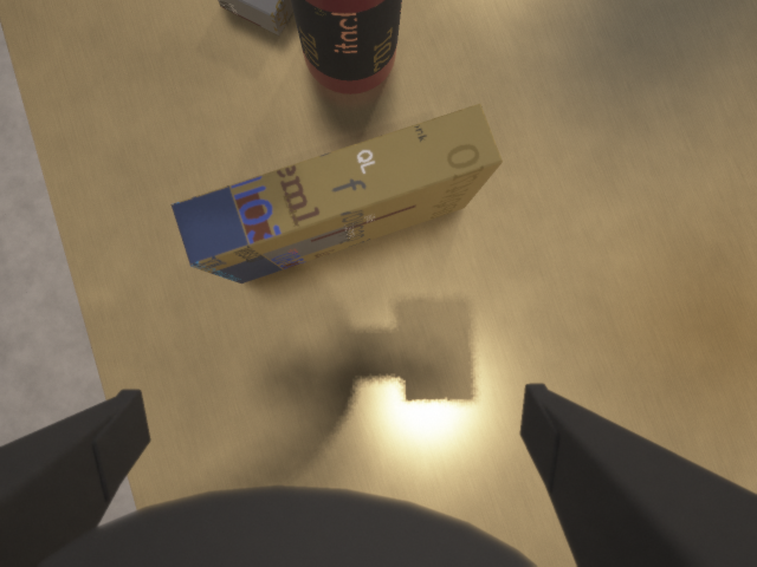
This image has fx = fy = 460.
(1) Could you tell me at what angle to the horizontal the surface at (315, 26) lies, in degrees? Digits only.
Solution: 90
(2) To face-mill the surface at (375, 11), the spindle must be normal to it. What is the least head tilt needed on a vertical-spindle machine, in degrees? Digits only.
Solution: 90
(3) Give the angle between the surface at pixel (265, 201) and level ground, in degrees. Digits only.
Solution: 0
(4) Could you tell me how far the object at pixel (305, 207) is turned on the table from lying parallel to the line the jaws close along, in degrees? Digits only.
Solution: 19
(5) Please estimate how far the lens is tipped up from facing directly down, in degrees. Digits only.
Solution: 6
